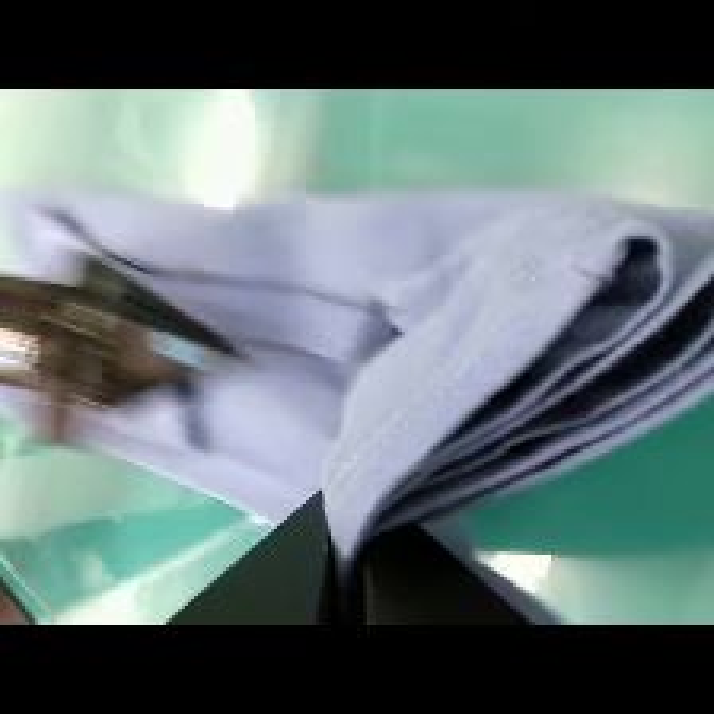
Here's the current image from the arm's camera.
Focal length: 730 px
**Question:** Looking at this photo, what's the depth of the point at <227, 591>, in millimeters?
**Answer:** Estimated at 114 mm.

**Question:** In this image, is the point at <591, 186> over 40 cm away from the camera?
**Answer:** Nope.

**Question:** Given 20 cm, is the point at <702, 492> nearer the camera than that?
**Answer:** Nope.

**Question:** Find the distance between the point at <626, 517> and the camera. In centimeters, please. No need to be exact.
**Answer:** 31 cm, roughly.

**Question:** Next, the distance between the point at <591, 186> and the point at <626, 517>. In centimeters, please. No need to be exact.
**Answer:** The distance is about 14 cm.

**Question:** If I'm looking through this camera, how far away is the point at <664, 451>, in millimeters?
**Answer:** Depth: 298 mm.

